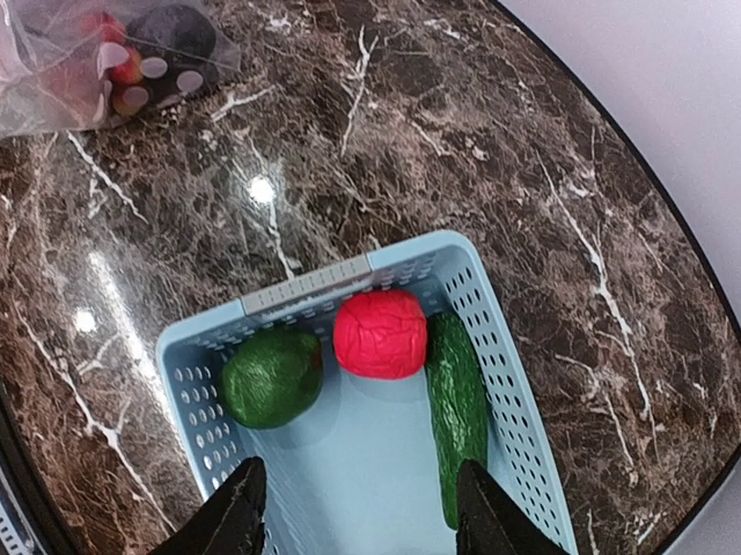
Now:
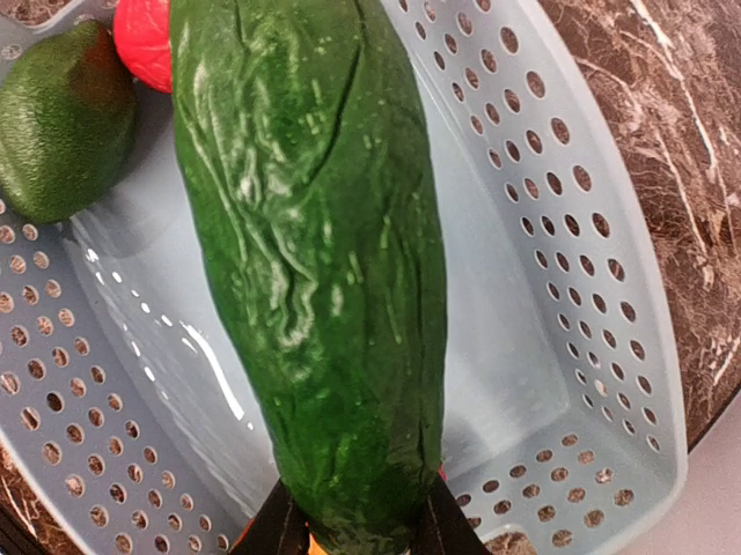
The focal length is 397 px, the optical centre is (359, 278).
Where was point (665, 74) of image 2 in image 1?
[621, 355]
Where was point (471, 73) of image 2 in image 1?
[498, 396]
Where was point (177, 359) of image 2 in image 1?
[308, 513]
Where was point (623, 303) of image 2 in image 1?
[551, 510]
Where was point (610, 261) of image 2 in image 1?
[546, 493]
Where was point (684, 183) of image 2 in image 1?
[621, 424]
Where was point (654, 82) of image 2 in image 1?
[612, 363]
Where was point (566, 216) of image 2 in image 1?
[530, 469]
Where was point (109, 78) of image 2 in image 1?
[313, 373]
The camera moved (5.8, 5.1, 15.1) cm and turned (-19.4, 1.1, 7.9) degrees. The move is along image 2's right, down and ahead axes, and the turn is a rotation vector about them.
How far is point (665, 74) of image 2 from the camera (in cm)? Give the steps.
Match in image 1: (621, 355)
Lens distortion: too large to triangulate
Depth ~ 16.2 cm
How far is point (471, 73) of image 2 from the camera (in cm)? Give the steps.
Match in image 1: (498, 396)
Lens distortion: too large to triangulate
Depth ~ 12.3 cm
